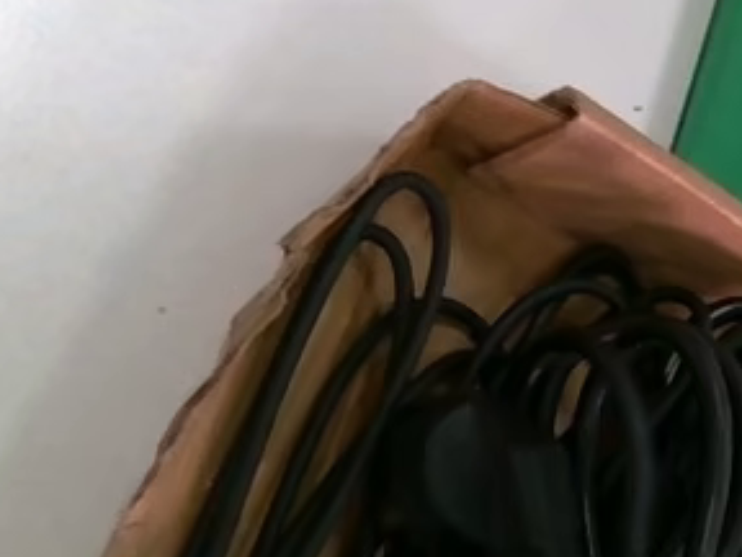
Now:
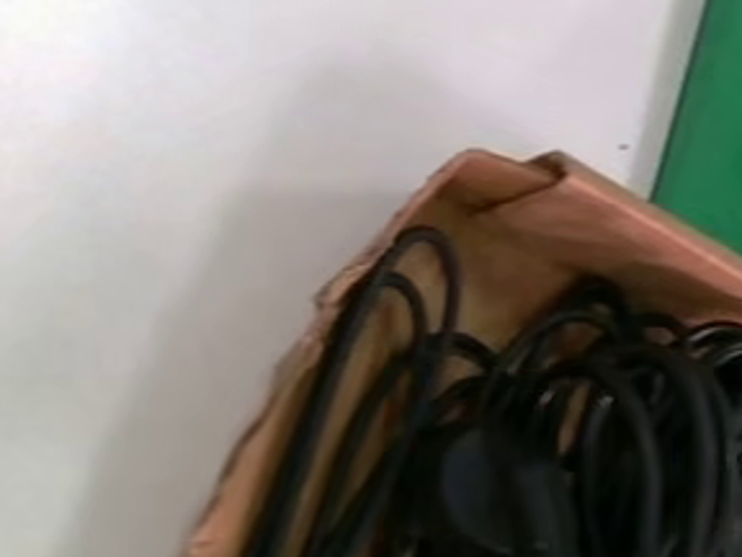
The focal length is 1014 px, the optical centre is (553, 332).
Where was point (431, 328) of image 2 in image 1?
[416, 291]
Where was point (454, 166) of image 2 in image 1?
[450, 98]
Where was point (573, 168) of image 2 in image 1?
[585, 107]
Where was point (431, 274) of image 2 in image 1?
[417, 230]
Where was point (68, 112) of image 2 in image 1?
[3, 20]
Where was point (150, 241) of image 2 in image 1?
[94, 174]
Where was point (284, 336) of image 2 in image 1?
[247, 291]
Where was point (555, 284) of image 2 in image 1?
[556, 252]
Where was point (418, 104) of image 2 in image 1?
[411, 44]
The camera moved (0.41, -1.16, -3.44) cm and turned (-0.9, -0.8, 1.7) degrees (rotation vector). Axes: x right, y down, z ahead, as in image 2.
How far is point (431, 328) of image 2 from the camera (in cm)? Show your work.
In image 1: (416, 291)
Lens distortion: small
With the camera's turn undone = (416, 291) rotated by (0.9, 0.8, -1.7) degrees = (429, 279)
Shift in y = 279 - 328 = -49 px
Pixels from centre = 279 - 332 = -53 px
Depth = (focal length * move down - pixels from centre * move ahead) / shift = (1014 * (-1.16) - (-53) * (-3.44)) / (-49) = (-1176.24 - 182.32) / (-49) = -1358.56 / (-49) = 27.7 cm
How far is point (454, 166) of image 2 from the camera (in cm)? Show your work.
In image 1: (450, 98)
Lens distortion: small
With the camera's turn undone = (450, 98) rotated by (0.9, 0.8, -1.7) degrees = (457, 84)
Shift in y = 84 - 166 = -82 px
Pixels from centre = 84 - 332 = -248 px
Depth = (focal length * move down - pixels from centre * move ahead) / shift = (1014 * (-1.16) - (-248) * (-3.44)) / (-82) = (-1176.24 - 853.12) / (-82) = -2029.36 / (-82) = 24.7 cm
